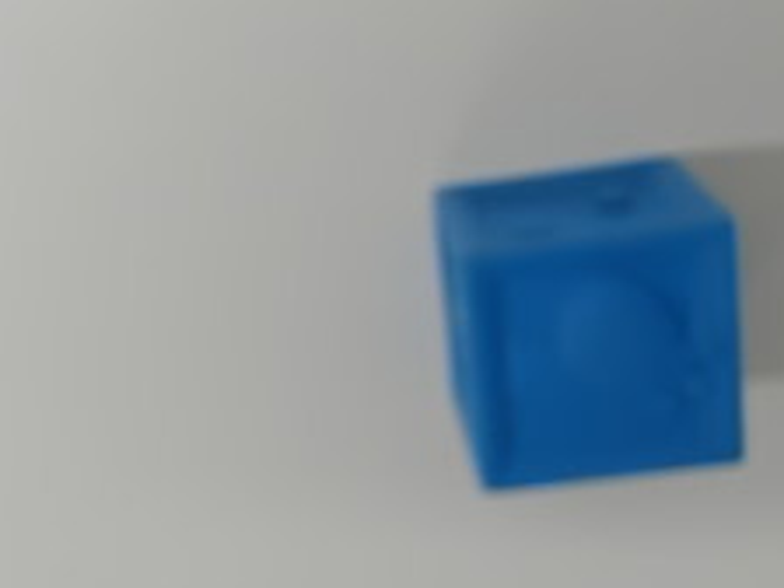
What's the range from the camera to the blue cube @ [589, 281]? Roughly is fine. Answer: 36 centimetres
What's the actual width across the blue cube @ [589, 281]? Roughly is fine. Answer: 6 centimetres
